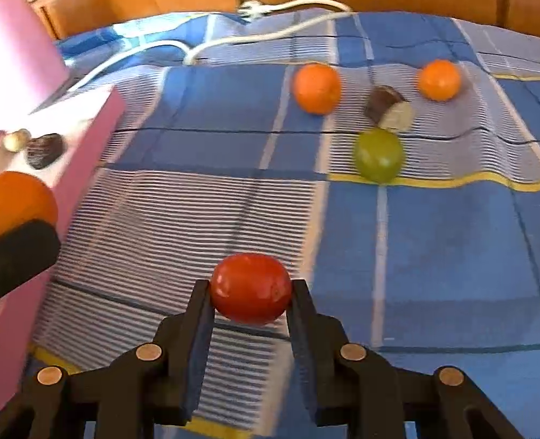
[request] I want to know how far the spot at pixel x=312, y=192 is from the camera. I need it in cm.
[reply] 19.9 cm
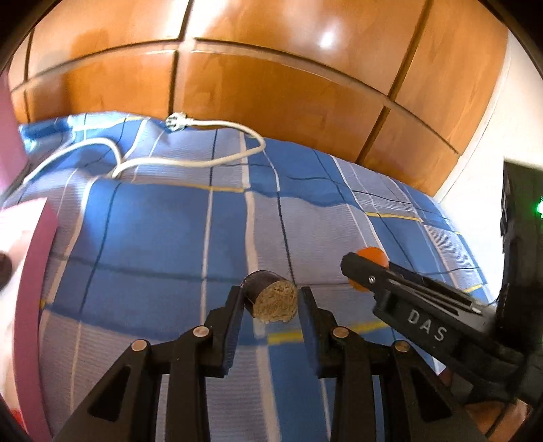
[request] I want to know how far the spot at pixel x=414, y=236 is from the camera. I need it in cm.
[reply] 27.9 cm
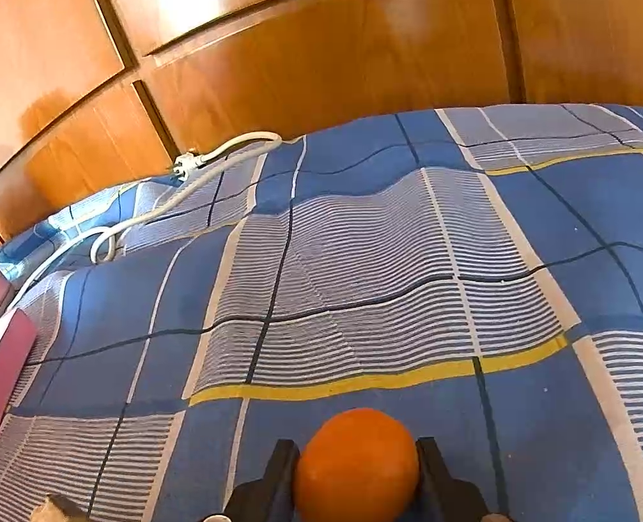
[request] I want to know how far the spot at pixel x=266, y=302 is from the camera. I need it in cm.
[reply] 20.6 cm
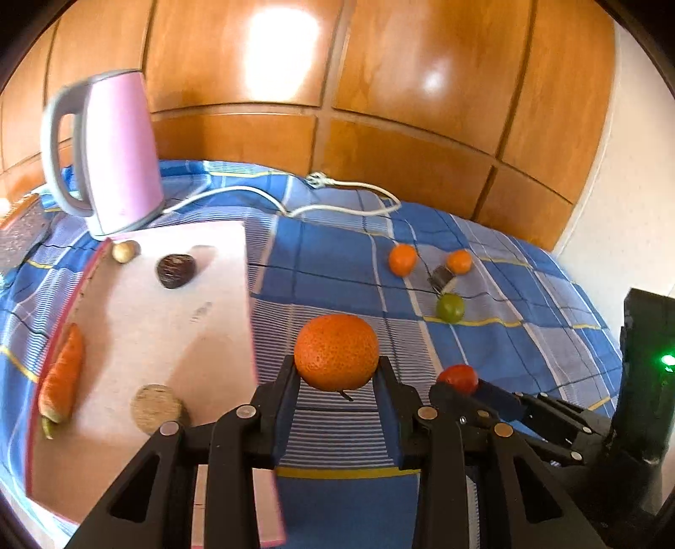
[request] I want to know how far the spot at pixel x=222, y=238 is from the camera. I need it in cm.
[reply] 27.7 cm
